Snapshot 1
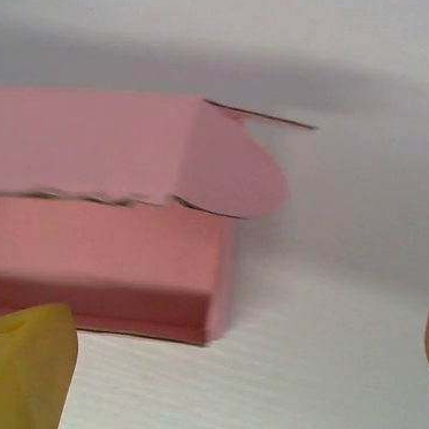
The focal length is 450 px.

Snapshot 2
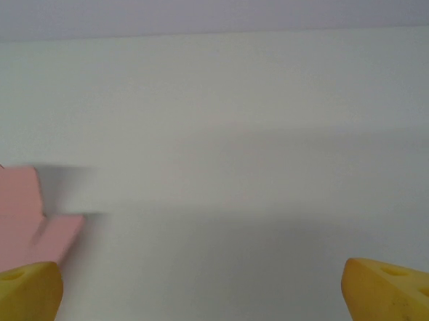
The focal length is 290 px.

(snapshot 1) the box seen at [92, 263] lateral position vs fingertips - Left 8.1 cm
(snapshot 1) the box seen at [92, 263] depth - 23.5 cm
